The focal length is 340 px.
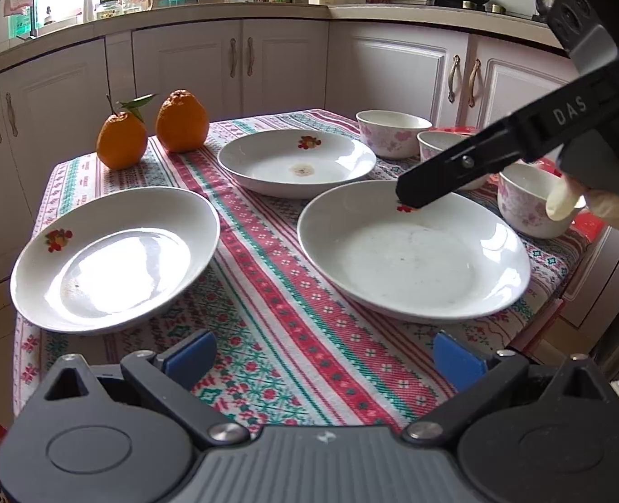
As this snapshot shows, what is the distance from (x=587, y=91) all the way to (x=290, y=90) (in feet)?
4.226

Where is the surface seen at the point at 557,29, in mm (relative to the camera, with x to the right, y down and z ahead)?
(159, -146, 139)

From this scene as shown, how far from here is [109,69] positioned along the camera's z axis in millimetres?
805

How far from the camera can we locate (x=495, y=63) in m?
0.706

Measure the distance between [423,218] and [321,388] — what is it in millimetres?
201

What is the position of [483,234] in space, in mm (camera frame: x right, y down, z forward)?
(156, -15, 276)

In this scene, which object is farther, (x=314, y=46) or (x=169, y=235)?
(x=314, y=46)

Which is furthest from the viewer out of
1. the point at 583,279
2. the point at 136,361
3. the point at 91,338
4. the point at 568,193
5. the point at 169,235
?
the point at 583,279

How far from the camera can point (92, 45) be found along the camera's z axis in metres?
0.724

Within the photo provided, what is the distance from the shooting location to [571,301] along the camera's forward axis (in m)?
0.754

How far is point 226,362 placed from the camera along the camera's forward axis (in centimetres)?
19.1

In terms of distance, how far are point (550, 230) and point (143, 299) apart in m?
0.376

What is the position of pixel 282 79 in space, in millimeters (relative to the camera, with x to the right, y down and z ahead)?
(-109, -658, 1180)

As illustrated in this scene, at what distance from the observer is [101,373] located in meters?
0.082

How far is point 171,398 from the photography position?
71 mm

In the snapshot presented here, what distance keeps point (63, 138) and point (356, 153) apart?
0.966 metres

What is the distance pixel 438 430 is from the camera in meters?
0.059

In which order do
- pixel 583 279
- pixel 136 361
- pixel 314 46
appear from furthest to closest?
pixel 314 46 → pixel 583 279 → pixel 136 361

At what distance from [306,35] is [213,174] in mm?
1034

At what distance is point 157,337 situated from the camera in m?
0.202

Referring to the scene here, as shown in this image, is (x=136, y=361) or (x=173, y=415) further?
(x=136, y=361)

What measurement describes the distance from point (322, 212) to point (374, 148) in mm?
224
